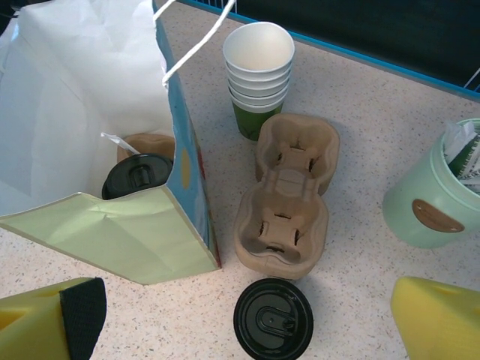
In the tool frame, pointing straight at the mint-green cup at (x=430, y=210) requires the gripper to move down.
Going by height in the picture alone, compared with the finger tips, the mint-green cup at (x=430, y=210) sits higher.
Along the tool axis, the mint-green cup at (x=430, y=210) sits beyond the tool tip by 9 inches.
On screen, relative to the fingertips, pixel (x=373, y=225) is higher.
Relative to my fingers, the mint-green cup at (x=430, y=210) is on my right.
